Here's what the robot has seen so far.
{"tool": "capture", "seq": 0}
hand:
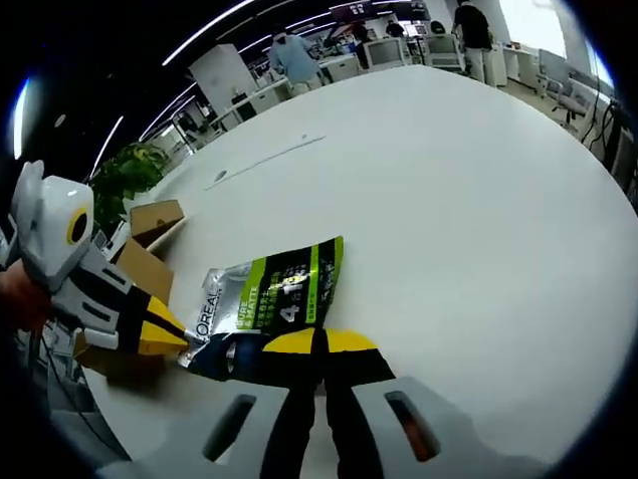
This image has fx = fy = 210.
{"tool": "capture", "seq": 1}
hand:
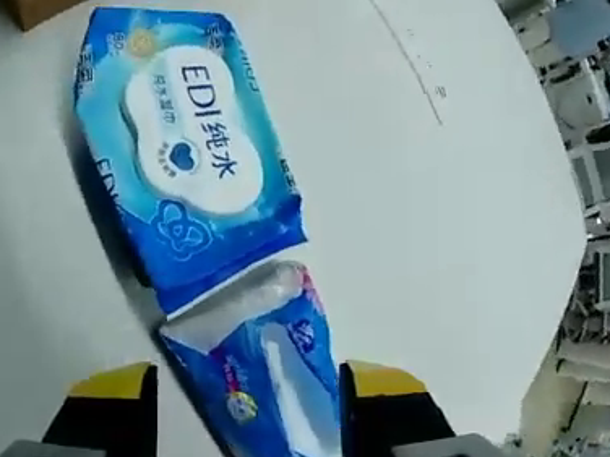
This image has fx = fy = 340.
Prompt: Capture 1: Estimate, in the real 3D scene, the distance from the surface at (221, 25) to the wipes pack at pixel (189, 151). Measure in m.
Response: 0.103

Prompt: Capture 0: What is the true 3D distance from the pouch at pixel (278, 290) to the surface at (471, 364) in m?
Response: 0.147

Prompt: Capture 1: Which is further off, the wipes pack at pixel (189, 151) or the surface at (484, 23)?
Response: surface at (484, 23)

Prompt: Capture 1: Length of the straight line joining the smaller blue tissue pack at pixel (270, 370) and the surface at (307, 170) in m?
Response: 0.156

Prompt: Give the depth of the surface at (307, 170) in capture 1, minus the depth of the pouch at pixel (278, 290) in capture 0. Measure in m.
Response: 0.104

